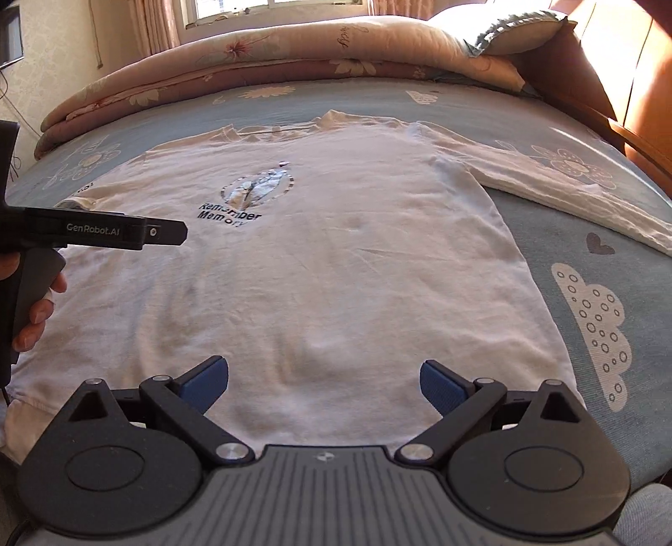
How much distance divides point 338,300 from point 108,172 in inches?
18.95

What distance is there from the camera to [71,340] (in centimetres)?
19.1

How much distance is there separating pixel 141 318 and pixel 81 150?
0.813 metres

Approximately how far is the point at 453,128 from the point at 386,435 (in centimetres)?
47.9

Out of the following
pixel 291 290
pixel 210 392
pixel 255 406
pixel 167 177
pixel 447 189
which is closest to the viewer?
pixel 210 392

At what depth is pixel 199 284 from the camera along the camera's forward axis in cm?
21.8

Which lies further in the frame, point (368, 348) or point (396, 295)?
point (396, 295)

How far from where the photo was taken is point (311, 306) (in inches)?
7.80

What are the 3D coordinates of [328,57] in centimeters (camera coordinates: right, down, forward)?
(0.9, -70.4, 76.5)

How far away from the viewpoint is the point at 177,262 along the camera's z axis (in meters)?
0.239

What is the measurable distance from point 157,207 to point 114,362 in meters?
0.198

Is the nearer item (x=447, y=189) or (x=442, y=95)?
(x=447, y=189)

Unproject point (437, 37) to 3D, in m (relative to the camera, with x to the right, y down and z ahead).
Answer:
(0.346, -0.778, 0.687)

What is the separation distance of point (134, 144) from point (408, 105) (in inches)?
22.64

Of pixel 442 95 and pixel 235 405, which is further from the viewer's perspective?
pixel 442 95

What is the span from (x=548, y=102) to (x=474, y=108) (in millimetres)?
496

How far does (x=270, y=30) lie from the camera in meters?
0.715

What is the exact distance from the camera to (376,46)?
2.334ft

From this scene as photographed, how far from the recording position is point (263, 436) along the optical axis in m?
0.146

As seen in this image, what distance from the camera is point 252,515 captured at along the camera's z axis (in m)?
0.041

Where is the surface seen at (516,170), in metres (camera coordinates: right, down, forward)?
(0.220, -0.136, 0.294)

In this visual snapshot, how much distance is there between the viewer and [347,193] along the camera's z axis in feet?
0.942

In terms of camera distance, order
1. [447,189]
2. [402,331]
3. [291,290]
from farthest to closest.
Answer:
[447,189]
[291,290]
[402,331]
